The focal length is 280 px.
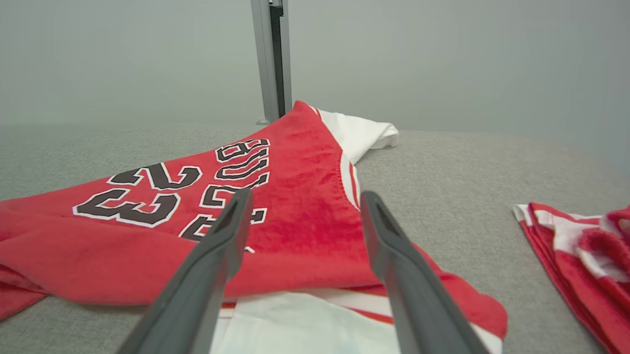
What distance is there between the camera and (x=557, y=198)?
0.25 metres

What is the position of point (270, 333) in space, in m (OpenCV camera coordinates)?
(-0.023, 0.082, 0.141)

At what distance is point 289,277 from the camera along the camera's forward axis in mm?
154

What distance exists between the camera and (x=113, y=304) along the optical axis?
0.484ft

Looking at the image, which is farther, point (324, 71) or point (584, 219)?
point (324, 71)

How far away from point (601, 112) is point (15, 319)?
981mm

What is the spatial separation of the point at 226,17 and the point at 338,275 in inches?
23.58

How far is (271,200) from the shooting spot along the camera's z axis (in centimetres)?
20.8

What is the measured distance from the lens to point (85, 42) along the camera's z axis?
23.97 inches

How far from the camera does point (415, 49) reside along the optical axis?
0.58 metres

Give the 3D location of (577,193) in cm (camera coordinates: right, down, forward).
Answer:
(24.8, 1.6, 25.5)

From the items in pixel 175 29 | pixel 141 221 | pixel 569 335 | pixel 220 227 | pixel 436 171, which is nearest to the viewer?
pixel 220 227

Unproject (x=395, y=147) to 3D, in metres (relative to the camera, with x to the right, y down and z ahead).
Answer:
(0.094, -0.035, 0.325)

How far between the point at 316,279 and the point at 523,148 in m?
0.33

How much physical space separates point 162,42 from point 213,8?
0.14 meters

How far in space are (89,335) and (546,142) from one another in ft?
1.61

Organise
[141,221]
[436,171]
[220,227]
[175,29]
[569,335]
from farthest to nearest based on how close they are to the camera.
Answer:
[175,29], [436,171], [141,221], [569,335], [220,227]

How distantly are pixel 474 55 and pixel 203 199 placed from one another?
0.61m

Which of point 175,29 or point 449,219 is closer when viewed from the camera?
point 449,219

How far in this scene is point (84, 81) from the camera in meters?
0.66

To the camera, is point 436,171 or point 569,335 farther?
point 436,171

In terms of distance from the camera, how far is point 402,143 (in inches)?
13.29

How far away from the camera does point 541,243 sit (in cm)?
19.6
